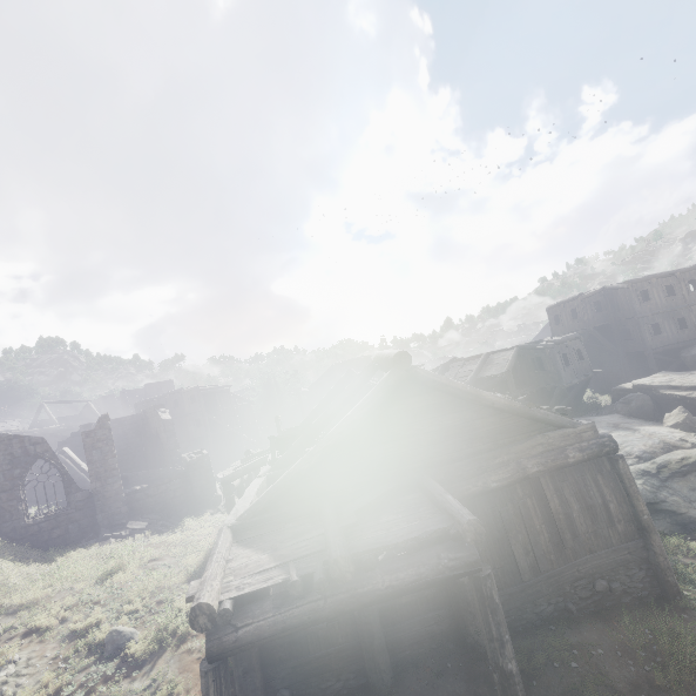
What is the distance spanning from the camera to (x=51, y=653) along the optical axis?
9.89 metres

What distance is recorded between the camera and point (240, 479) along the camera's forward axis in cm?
1819

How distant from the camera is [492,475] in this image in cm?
854

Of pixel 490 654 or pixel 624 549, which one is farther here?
pixel 624 549

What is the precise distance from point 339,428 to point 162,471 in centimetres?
2336

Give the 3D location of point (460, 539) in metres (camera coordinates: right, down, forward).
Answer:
(1.96, 3.34, 6.34)

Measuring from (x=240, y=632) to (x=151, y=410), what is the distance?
99.4 feet

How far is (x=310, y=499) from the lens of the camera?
8.30 metres

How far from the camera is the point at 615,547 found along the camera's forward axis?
8486mm

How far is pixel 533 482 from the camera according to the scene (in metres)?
8.63

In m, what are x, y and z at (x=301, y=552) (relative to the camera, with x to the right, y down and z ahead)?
(-0.83, 3.69, 6.63)

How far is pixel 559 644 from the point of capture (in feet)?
24.2

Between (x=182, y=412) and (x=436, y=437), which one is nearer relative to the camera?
(x=436, y=437)

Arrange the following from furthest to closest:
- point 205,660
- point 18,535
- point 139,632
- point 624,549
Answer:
1. point 18,535
2. point 139,632
3. point 624,549
4. point 205,660

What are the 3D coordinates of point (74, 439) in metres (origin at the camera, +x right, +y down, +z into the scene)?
(-25.37, 8.70, 35.41)

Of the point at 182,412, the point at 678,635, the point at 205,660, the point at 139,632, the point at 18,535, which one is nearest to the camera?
the point at 205,660

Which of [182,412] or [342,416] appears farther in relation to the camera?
[182,412]

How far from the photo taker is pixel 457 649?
769 centimetres

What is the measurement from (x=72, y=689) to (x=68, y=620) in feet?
11.8

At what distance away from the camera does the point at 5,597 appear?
12772mm

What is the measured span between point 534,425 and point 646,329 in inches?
1070

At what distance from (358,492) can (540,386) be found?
70.8ft

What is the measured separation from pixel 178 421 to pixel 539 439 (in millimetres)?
41828
